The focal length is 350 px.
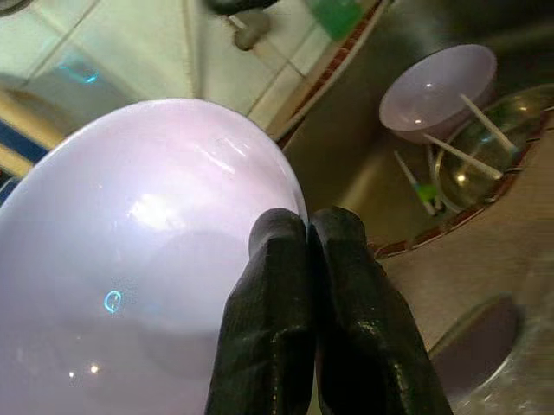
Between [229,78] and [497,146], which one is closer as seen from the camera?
[497,146]

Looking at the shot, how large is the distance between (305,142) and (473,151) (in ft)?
0.664

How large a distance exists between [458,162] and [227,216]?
0.322 meters

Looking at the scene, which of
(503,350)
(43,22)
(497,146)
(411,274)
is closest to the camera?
(503,350)

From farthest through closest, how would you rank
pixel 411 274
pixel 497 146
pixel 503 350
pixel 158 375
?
pixel 497 146 → pixel 411 274 → pixel 158 375 → pixel 503 350

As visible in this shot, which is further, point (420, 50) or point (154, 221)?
point (420, 50)

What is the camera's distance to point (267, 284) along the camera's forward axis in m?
0.064

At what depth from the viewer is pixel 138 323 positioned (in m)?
0.165

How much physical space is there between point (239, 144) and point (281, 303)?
3.36 inches

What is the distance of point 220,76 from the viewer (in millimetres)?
510

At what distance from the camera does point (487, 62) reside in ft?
1.370

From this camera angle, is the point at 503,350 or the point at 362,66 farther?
the point at 362,66

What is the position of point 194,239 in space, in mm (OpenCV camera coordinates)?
(-41, 16, 169)

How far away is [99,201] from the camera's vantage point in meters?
0.168

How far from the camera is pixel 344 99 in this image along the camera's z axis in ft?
1.596

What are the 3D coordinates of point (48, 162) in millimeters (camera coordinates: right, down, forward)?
(-103, -20, 153)

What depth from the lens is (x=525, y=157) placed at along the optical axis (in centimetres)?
17.4

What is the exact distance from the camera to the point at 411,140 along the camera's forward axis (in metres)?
0.441

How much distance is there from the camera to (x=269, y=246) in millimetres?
75

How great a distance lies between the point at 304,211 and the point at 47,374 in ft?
0.437

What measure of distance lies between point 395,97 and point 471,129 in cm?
13.8

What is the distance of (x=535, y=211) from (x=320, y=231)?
126mm

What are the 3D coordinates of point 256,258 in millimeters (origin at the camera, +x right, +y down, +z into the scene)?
(-5, 11, 74)
